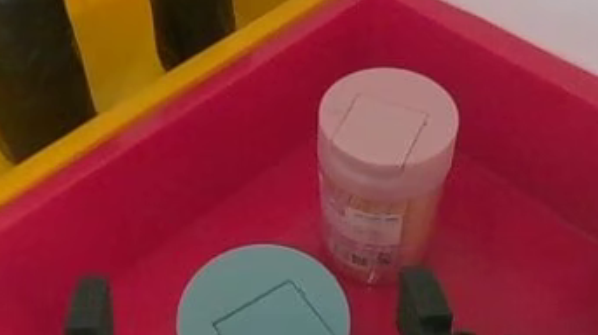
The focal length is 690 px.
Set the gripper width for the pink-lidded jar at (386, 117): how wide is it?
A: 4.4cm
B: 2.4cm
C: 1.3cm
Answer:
A
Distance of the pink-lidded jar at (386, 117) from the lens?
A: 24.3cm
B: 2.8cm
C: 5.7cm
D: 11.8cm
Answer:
A
